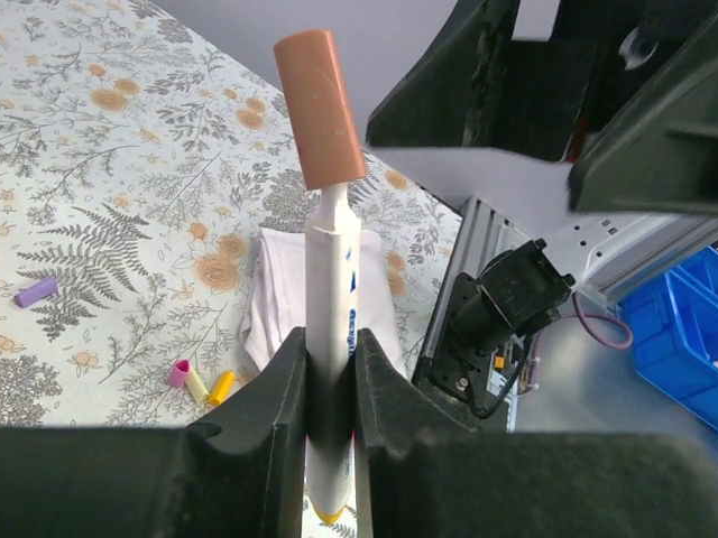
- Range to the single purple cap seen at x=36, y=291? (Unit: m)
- 0.377 m from the camera.
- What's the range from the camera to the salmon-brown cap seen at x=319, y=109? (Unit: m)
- That's 0.095 m.
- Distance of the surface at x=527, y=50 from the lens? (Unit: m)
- About 0.216 m.
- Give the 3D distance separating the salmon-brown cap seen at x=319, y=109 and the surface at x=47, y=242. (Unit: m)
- Estimated: 0.418 m.
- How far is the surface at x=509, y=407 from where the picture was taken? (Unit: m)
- Depth: 0.572 m.
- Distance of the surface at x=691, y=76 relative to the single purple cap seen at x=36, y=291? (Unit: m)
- Looks like 0.432 m.
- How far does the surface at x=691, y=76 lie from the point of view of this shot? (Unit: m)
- About 0.127 m from the camera.
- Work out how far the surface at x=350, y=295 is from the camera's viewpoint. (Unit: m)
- Close to 0.111 m.
